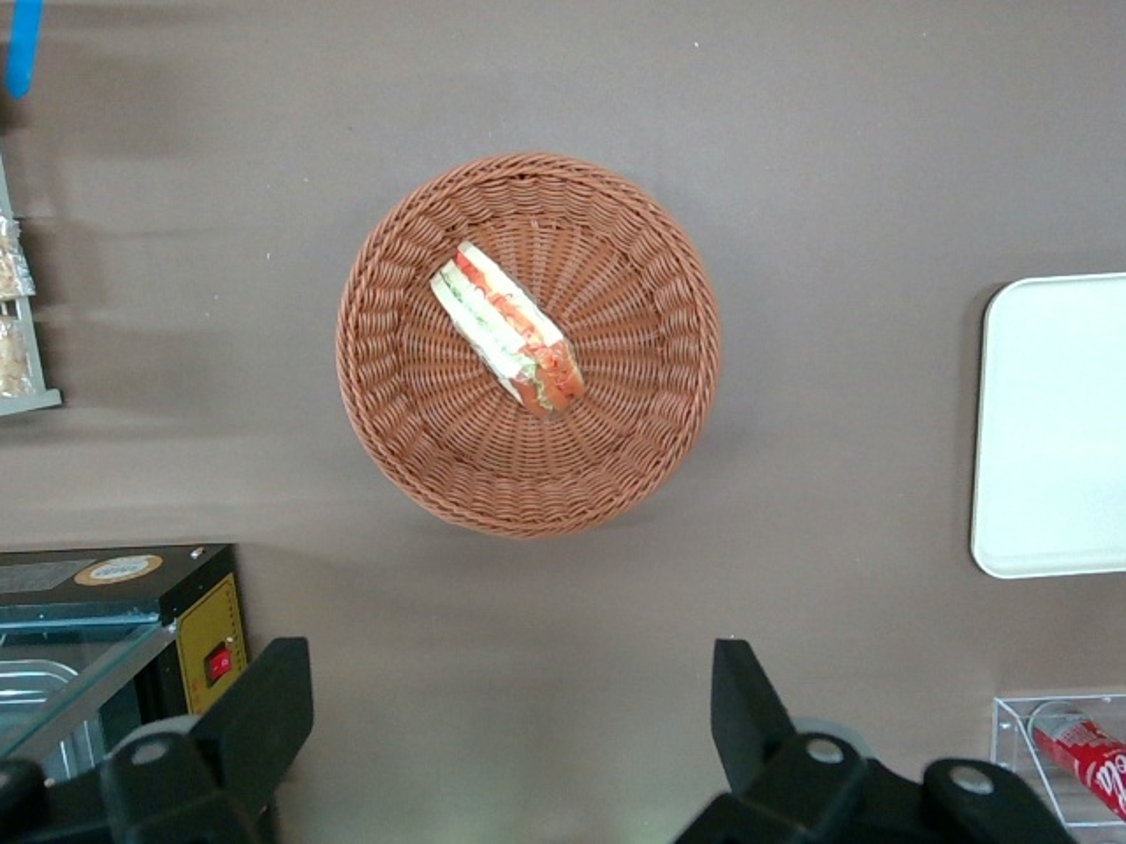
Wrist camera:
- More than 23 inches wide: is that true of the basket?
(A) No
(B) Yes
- (A)
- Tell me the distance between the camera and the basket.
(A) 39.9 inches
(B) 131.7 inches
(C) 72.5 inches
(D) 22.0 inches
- (D)
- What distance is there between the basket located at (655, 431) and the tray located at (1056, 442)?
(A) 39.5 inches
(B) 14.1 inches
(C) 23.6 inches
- (B)
